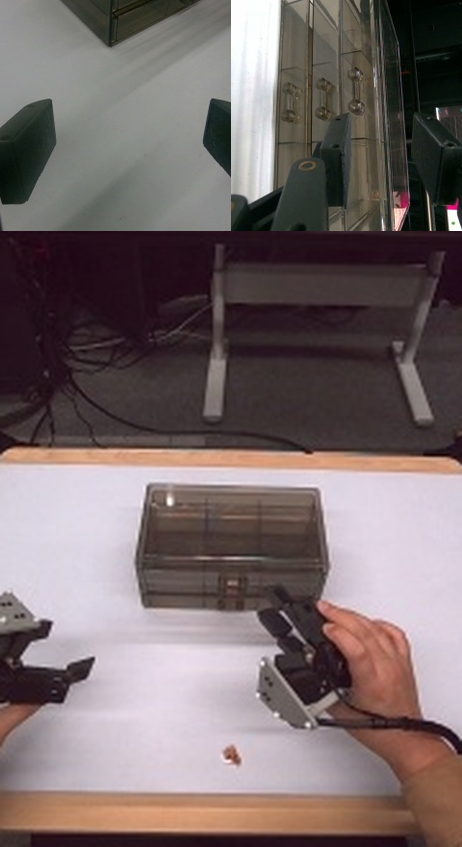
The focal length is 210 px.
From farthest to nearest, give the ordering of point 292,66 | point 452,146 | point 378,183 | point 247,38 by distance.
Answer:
point 292,66 → point 247,38 → point 378,183 → point 452,146

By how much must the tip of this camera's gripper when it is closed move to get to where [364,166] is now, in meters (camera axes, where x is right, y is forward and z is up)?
(-0.004, 0.053, -0.033)

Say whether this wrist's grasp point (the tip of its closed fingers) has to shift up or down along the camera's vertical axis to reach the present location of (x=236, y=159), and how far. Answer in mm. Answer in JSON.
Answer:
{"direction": "down", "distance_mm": 26}

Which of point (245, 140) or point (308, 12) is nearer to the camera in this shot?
point (245, 140)

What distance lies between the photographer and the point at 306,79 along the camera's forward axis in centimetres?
19.7

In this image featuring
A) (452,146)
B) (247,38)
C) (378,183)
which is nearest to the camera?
(452,146)

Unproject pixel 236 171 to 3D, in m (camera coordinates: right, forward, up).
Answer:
(-0.081, 0.161, -0.041)

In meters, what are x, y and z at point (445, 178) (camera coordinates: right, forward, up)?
(0.036, 0.073, -0.023)

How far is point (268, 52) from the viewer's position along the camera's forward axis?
203mm

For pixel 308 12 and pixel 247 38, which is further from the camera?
pixel 308 12

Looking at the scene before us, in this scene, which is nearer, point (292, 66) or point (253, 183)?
point (253, 183)

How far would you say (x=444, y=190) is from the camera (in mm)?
74

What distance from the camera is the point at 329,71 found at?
189 millimetres

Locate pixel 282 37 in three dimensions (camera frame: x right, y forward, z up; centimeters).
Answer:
(-6.4, 21.7, 7.9)

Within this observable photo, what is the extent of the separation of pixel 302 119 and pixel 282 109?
0.90 inches

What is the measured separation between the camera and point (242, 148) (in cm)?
16.7

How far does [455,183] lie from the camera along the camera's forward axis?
72 millimetres

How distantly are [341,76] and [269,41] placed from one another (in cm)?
8.3

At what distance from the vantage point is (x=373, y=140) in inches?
6.56

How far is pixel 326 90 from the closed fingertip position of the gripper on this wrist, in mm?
87

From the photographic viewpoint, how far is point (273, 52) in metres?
0.210

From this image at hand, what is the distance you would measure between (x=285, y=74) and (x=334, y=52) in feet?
0.177

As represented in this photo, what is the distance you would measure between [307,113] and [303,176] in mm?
129

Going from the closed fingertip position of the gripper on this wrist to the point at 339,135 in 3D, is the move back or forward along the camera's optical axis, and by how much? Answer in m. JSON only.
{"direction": "back", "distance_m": 0.027}

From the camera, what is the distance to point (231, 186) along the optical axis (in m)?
0.157

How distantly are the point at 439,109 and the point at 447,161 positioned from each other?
152.7 cm

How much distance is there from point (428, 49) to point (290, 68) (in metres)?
1.358
